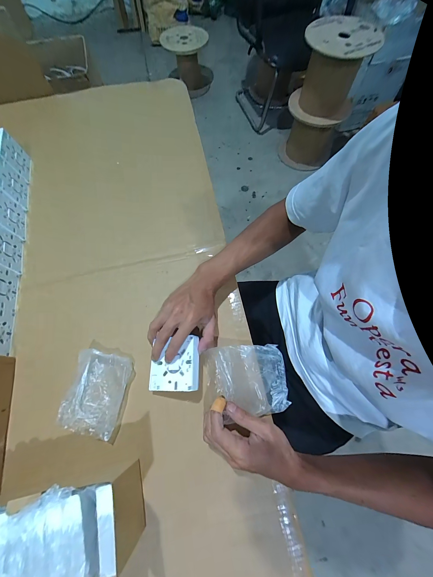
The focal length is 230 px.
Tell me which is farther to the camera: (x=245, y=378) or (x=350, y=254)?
(x=245, y=378)

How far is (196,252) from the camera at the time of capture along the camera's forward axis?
0.505 meters

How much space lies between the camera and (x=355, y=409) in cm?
41.8

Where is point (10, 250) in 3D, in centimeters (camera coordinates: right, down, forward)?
(-43.7, -8.0, 49.6)

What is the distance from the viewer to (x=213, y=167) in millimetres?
1645

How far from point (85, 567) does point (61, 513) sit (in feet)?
0.203

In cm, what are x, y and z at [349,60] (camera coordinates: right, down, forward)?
(62.8, -107.4, 110.3)

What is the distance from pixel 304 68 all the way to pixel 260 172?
0.774 meters

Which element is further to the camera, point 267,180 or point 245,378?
point 267,180

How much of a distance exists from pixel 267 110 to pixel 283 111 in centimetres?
16.7

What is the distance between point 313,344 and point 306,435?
184 mm

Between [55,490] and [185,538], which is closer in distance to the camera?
[55,490]

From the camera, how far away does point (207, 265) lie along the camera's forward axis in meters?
0.431

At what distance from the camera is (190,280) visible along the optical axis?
41.8 cm

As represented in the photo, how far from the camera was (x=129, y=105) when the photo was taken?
2.558 feet

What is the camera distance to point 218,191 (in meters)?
1.526

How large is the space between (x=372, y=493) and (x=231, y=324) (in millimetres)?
300

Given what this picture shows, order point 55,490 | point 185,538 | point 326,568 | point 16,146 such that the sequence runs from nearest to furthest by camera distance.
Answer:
point 55,490 → point 185,538 → point 16,146 → point 326,568

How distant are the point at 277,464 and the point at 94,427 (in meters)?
0.295

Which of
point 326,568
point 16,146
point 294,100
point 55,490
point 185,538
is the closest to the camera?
point 55,490

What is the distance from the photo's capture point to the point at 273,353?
41.1cm

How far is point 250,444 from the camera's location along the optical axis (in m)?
0.310

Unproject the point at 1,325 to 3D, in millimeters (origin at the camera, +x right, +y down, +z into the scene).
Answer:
(-406, 70, 441)
